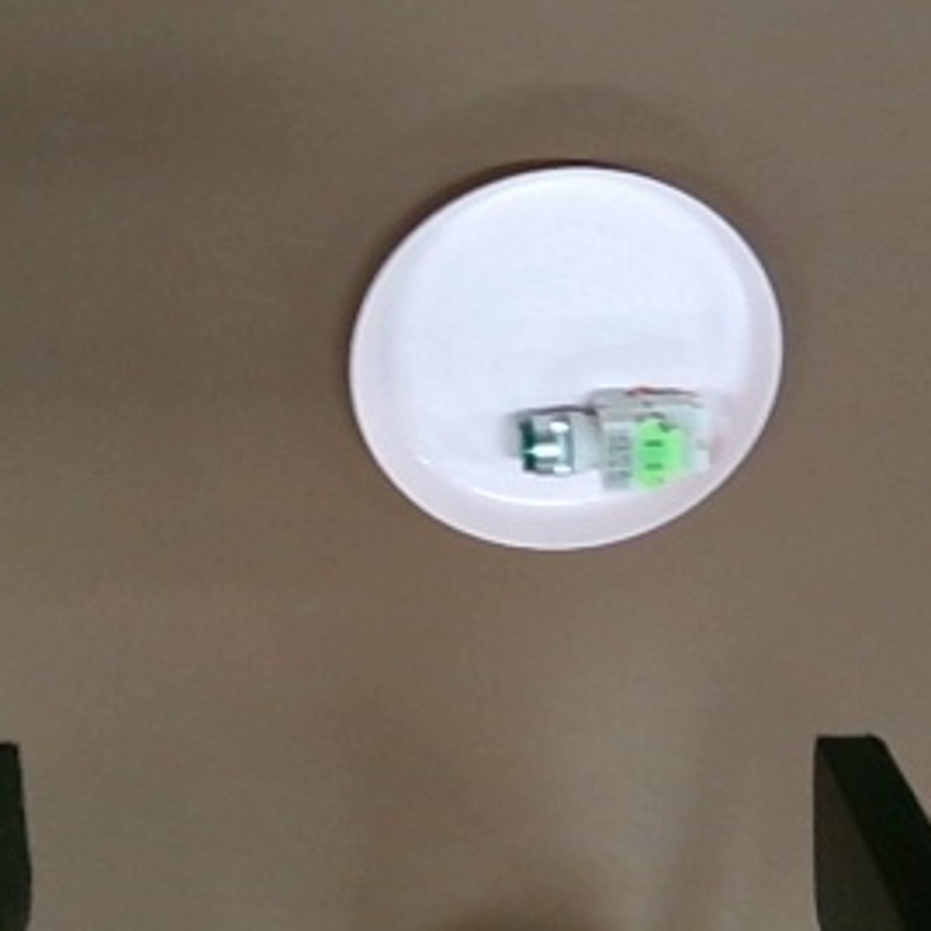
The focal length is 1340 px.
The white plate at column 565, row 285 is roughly 7.4 in across.
